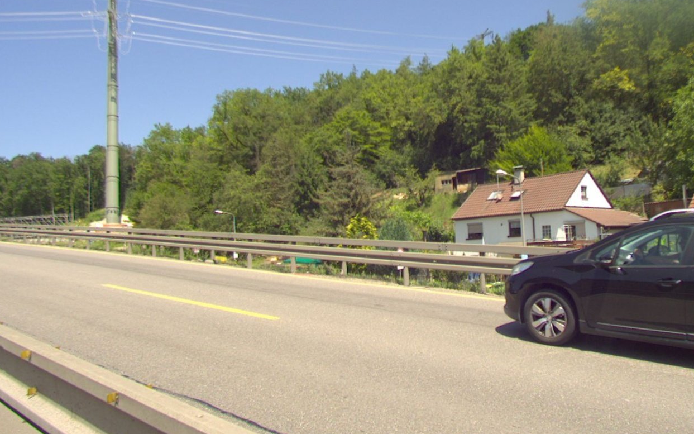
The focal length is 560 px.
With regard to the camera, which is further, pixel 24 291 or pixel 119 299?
pixel 24 291

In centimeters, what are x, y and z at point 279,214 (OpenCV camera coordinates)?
(-863, -43, 7401)

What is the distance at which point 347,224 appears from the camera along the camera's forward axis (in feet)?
146

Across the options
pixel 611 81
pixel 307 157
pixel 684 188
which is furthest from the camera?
pixel 307 157

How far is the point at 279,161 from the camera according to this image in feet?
257

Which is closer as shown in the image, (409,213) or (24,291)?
(24,291)

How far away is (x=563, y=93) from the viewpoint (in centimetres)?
6593

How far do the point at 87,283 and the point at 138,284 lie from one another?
3.65 feet

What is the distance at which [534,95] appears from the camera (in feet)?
229

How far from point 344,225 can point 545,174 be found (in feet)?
63.6

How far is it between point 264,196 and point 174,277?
62449mm

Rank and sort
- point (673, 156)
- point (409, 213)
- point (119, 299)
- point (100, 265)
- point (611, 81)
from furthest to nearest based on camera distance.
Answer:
point (409, 213) → point (611, 81) → point (673, 156) → point (100, 265) → point (119, 299)

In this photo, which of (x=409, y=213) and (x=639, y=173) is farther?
(x=409, y=213)

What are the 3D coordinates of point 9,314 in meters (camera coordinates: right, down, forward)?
(-5.05, 1.41, 8.98)

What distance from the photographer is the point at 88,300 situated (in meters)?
10.4

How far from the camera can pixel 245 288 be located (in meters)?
11.6

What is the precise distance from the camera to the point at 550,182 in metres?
41.7

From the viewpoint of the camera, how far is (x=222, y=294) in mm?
10799

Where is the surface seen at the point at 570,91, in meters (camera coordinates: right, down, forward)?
(28.22, -15.42, 67.60)

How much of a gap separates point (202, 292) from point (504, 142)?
52.3m

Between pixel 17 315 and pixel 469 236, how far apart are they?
39294 millimetres

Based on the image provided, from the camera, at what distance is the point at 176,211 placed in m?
81.9

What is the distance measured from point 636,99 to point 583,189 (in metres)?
31.1
